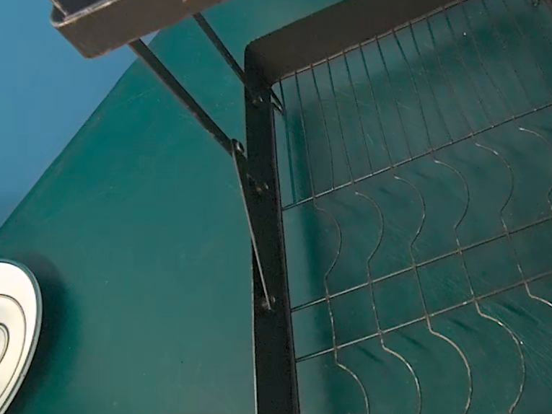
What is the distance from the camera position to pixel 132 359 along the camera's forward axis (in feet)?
1.525

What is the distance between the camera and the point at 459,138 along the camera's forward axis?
0.392 m

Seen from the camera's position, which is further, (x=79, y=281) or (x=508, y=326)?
(x=79, y=281)

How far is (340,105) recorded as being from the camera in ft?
1.563

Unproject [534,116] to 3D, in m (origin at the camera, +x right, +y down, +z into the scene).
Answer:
(0.212, -0.071, 0.366)

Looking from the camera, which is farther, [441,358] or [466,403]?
[441,358]

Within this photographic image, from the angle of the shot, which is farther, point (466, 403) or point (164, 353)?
point (164, 353)

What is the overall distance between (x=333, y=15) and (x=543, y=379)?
0.352m

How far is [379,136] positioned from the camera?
435 millimetres

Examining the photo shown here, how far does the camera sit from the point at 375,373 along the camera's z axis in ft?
1.107

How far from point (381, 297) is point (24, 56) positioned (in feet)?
1.707

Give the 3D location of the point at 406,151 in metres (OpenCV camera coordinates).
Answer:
(0.117, -0.046, 0.414)

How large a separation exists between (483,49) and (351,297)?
0.811 ft

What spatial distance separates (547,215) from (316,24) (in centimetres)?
27.5

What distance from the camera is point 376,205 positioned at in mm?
401

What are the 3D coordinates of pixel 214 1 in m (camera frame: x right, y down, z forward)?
(-0.022, -0.081, 0.220)

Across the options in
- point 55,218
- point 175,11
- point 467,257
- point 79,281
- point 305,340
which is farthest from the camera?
point 55,218

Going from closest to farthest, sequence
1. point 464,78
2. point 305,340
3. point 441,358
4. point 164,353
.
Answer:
point 441,358 < point 305,340 < point 464,78 < point 164,353

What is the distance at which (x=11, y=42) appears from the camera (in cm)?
65.0

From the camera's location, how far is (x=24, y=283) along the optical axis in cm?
56.7

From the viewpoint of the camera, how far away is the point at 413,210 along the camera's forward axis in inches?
15.06

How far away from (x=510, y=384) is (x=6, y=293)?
1.665ft

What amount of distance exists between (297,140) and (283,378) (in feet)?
0.746
